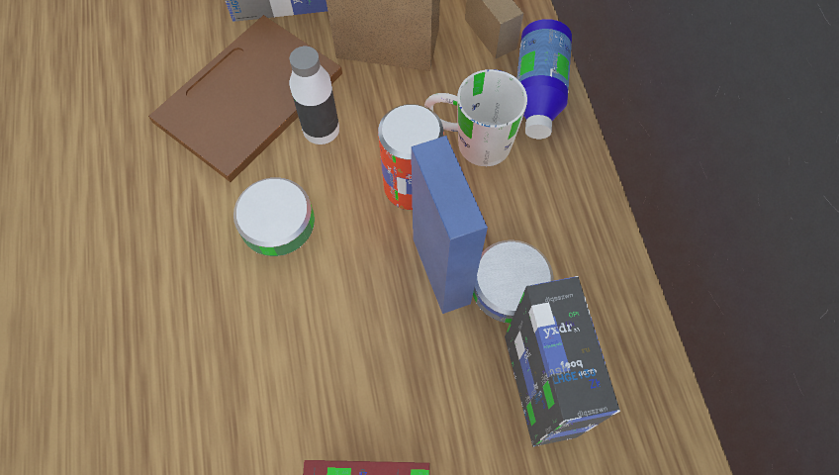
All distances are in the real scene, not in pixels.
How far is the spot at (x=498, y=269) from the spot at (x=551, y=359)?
17.9 cm

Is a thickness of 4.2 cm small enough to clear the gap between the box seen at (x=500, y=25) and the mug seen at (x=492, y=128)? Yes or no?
yes

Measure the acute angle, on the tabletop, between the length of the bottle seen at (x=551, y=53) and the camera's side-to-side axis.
82°

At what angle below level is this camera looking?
66°

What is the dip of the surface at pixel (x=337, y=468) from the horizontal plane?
0°

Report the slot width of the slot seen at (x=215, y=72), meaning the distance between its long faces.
1.7 cm

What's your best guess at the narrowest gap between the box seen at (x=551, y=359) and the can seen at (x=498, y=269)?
1.1 cm

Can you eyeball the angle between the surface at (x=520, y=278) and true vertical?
90°

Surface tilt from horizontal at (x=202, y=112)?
0°

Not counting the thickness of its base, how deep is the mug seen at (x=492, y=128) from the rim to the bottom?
9.0 cm

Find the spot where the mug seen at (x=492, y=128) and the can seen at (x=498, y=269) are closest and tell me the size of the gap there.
10.7 cm

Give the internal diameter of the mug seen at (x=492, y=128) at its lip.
7.0 cm

